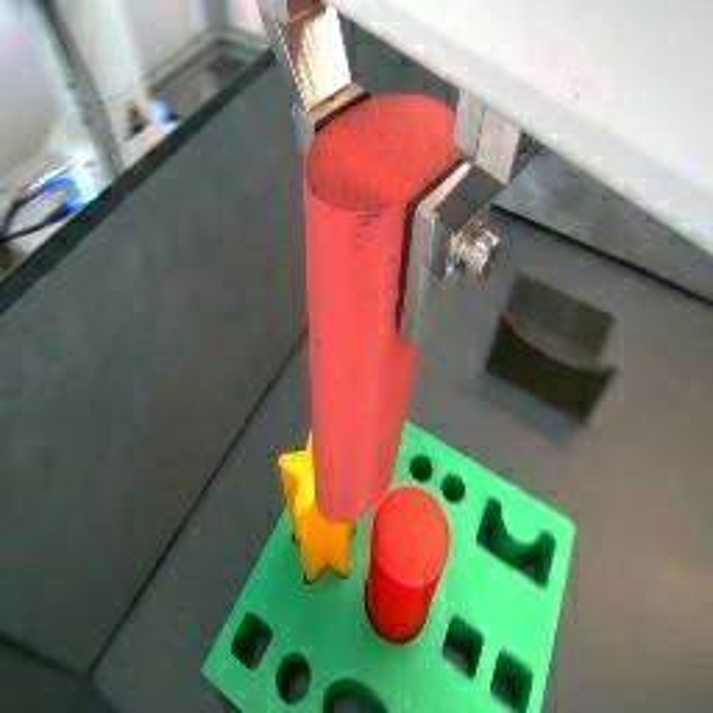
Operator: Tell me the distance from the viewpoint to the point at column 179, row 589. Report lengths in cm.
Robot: 40.6
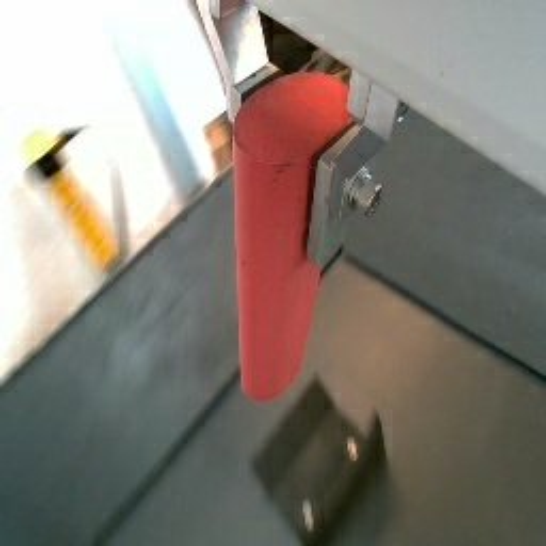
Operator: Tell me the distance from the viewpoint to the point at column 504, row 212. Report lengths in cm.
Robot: 40.9
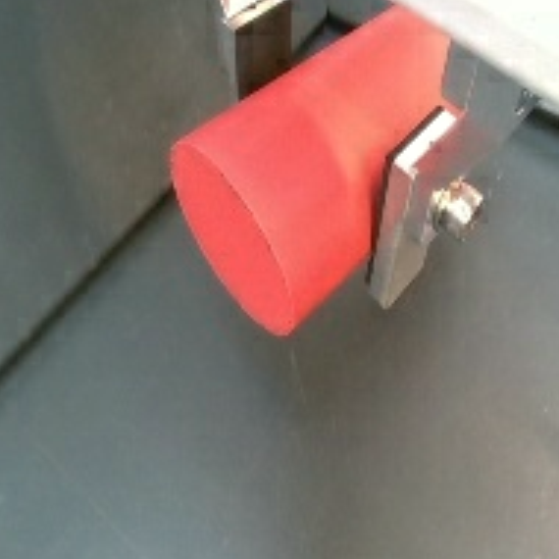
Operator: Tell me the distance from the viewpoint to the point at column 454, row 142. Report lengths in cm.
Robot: 10.8
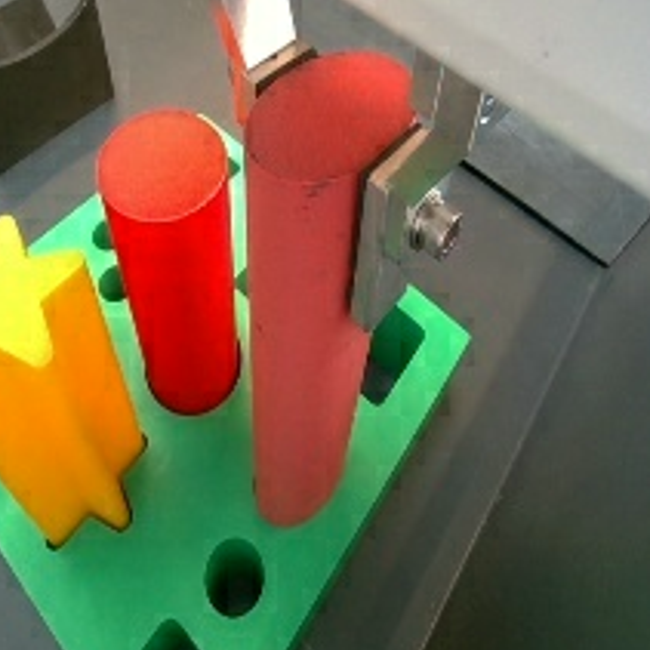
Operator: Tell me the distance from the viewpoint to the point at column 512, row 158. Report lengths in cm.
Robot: 42.1
